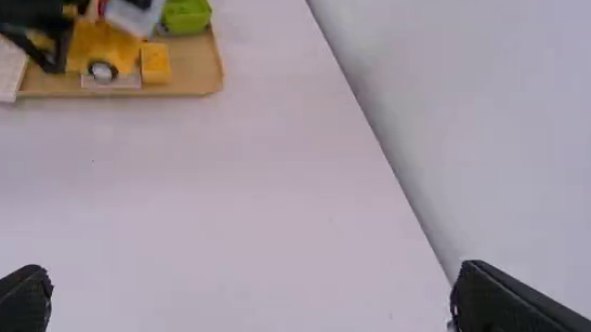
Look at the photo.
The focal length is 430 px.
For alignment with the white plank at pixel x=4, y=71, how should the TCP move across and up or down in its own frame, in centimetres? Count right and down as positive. -26.3, 6.4
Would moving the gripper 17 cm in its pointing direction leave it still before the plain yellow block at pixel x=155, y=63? Yes
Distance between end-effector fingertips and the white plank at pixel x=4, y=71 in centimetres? 44.6
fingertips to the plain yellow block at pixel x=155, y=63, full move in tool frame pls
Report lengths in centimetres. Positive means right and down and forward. -11.6, 7.2, 41.2
